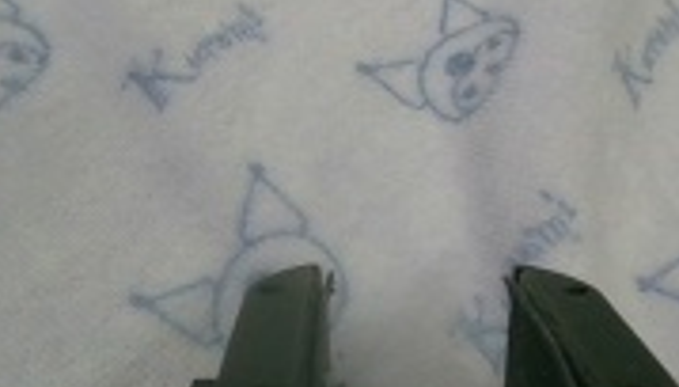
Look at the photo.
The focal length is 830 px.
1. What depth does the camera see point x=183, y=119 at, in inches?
5.2
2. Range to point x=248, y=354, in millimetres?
85
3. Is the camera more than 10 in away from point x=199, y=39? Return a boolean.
False
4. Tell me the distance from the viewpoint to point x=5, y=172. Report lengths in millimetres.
120
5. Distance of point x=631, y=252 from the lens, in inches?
5.3
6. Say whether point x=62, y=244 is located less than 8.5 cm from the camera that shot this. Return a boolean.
False
